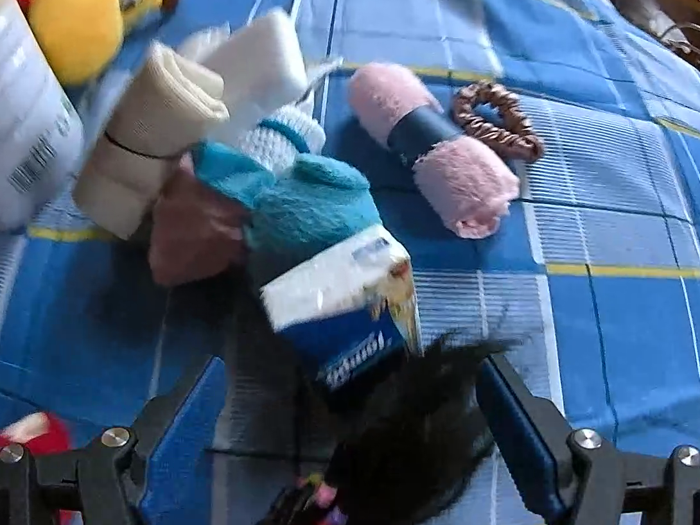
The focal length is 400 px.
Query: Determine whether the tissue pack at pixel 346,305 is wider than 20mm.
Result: Yes
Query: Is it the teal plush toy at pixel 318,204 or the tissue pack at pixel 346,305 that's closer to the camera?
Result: The tissue pack
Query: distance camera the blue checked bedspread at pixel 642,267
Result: 214mm
